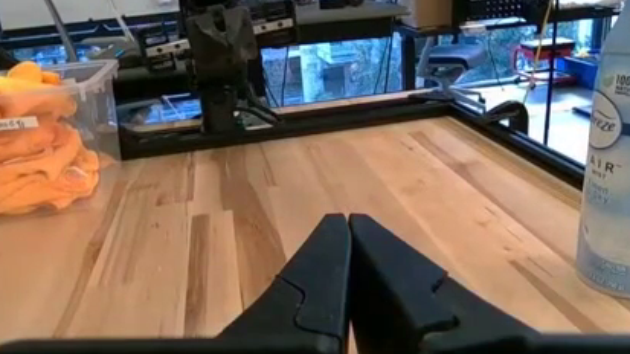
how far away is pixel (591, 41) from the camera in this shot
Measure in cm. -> That's 389.2 centimetres.
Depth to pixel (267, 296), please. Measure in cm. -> I'd estimate 6.9 centimetres.
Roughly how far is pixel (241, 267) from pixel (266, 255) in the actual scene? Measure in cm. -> Straight line: 2.7 centimetres.
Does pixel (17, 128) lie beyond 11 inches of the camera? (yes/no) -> Yes
